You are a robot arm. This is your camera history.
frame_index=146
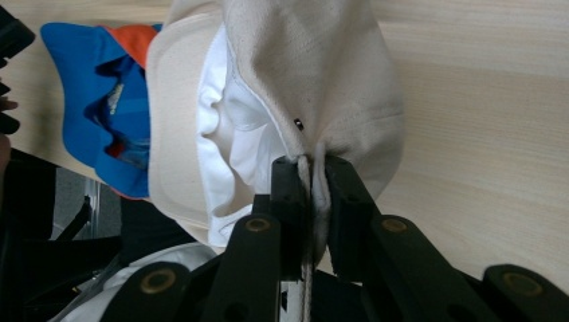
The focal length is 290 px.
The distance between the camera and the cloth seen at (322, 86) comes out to 97 mm.
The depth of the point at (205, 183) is 271 mm.
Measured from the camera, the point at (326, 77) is 99 mm away.
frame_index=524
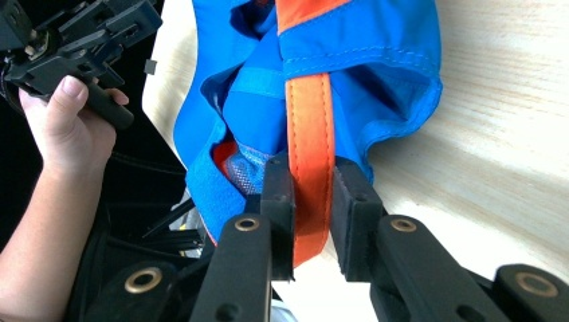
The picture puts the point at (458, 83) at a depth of 118 mm.
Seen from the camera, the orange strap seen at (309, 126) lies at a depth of 91 mm.
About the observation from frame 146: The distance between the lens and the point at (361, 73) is 119 mm.
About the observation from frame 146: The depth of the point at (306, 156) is 94 mm.
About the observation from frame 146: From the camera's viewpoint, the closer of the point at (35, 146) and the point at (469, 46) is the point at (469, 46).
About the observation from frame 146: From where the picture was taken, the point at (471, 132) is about 207 mm away.
